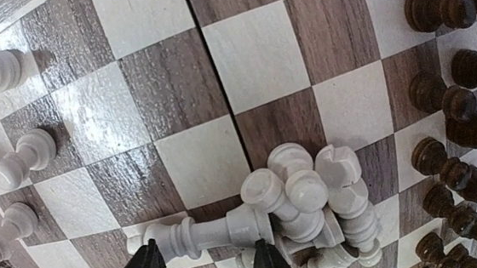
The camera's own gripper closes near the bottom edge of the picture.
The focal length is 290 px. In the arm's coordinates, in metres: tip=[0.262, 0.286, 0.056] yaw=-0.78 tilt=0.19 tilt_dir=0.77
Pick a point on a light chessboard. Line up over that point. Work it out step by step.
Light chessboard: at (165, 88)
Spot straight below the gripper: (207, 253)
Gap right in the image ≈ -0.014 m
Gap up in the image ≈ 0.057 m
Image right, in the arm's axes = (cos(yaw), sin(yaw)) = (cos(-0.78), sin(-0.78)) = (0.711, -0.703)
Image up, in the arm's axes = (-sin(yaw), cos(yaw)) = (0.703, 0.711)
Move = gap right · image right + gap up · image up = -0.014 · (0.711, -0.703) + 0.057 · (0.703, 0.711) = (0.030, 0.050) m
Target = tip + move = (0.262, 0.286) + (0.030, 0.050) = (0.292, 0.336) m
Length of the move = √(0.030² + 0.050²) = 0.058 m
Already lined up (within 0.02 m)? 0.058 ≥ 0.02, so no
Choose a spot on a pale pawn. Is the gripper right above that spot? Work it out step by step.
Pale pawn: at (37, 148)
Spot straight below the gripper: (207, 253)
Gap right in the image ≈ -0.061 m
Gap up in the image ≈ 0.038 m
Image right, in the arm's axes = (cos(yaw), sin(yaw)) = (cos(-0.78), sin(-0.78)) = (0.711, -0.703)
Image up, in the arm's axes = (-sin(yaw), cos(yaw)) = (0.703, 0.711)
Move = gap right · image right + gap up · image up = -0.061 · (0.711, -0.703) + 0.038 · (0.703, 0.711) = (-0.017, 0.070) m
Target = tip + move = (0.262, 0.286) + (-0.017, 0.070) = (0.245, 0.356) m
Length of the move = √((-0.017)² + 0.070²) = 0.072 m
Lined up (within 0.02 m)? 0.072 ≥ 0.02, so no
